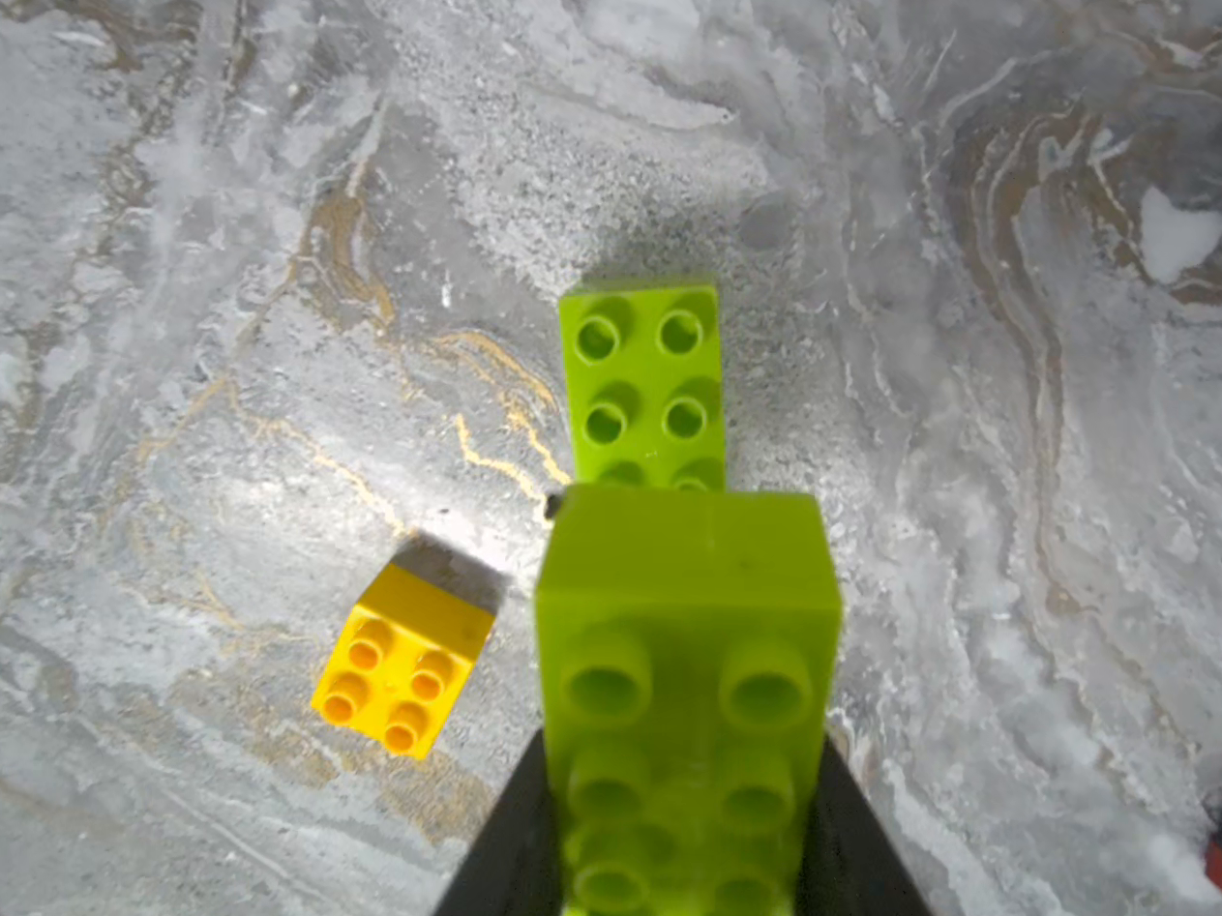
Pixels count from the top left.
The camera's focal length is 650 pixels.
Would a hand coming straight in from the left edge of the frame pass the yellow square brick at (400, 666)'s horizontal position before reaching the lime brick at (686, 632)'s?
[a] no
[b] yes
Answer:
[b] yes
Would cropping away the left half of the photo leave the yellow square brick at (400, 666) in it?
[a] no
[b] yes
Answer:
[a] no
